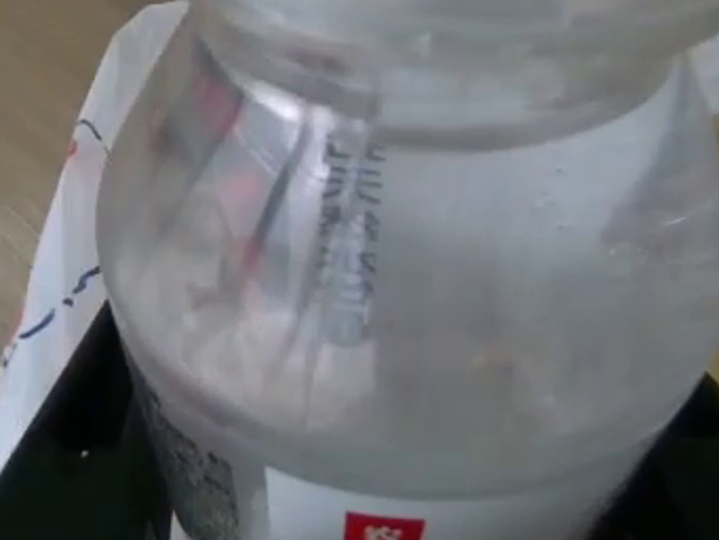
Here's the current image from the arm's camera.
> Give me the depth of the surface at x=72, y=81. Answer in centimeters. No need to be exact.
36
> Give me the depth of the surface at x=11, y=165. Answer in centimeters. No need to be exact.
32
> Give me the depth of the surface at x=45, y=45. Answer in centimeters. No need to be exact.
37
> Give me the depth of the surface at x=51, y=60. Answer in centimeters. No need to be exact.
37
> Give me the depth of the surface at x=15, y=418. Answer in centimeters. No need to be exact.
13
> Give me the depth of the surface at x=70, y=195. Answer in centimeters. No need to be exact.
16
